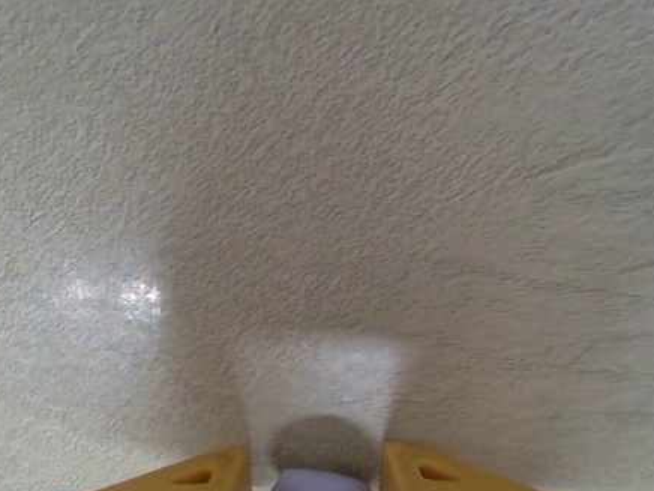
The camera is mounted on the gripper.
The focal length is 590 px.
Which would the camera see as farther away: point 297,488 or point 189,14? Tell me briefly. Point 297,488 lies farther out.
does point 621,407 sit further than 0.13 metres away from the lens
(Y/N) N
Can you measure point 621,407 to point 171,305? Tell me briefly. I get 0.063 metres.
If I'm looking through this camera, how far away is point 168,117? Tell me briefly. Approximately 0.067 metres.
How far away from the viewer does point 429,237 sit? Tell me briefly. Close to 0.071 metres.
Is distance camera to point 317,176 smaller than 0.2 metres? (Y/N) Y
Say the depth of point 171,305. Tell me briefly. I'd estimate 0.079 metres.
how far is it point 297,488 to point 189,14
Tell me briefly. It's about 0.066 metres.
